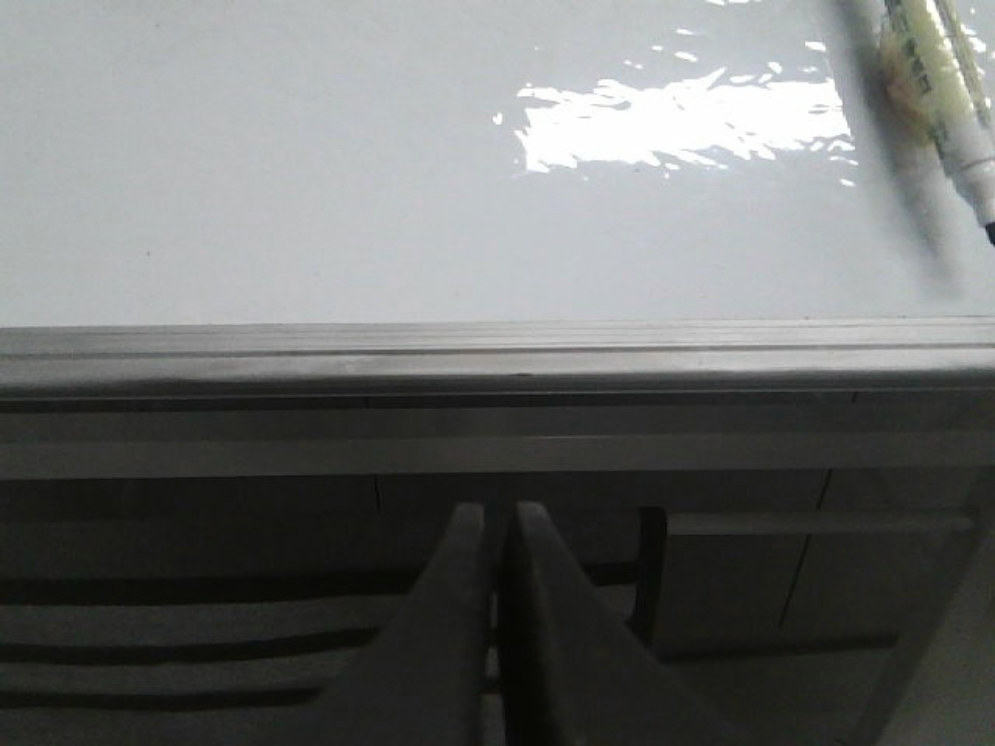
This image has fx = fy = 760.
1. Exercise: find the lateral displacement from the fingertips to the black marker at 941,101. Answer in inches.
5 inches right
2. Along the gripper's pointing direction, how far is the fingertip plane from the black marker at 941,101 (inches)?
6 inches
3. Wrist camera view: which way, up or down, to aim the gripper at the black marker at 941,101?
up
